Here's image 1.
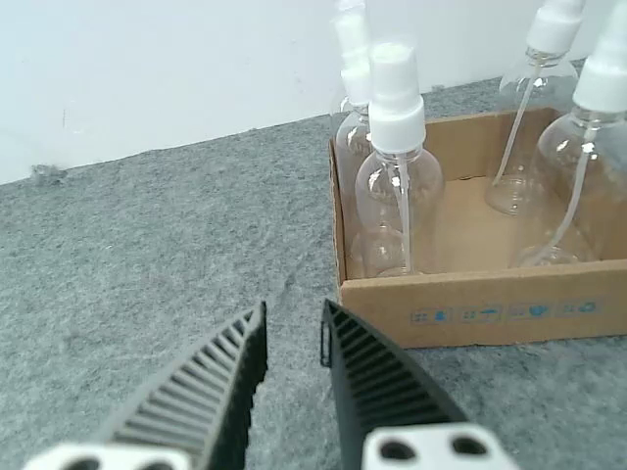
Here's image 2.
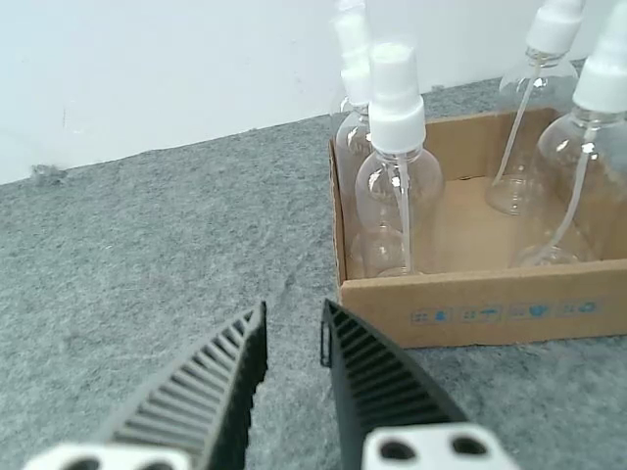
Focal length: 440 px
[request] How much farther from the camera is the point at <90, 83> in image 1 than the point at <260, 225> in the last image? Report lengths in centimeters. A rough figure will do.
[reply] 7 cm
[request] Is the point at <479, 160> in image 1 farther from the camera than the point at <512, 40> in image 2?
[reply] no
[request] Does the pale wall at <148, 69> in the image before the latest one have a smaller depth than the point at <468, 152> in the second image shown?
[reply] no
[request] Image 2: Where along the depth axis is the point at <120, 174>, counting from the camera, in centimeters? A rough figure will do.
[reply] 47 cm
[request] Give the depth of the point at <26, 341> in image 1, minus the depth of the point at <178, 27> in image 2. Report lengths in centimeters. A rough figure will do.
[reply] -11 cm
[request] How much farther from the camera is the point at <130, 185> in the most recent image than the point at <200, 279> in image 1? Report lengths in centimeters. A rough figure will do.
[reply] 11 cm
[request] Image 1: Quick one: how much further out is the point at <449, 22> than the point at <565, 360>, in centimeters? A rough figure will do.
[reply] 20 cm
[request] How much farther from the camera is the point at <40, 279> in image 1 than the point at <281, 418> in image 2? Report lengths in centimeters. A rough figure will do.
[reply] 11 cm
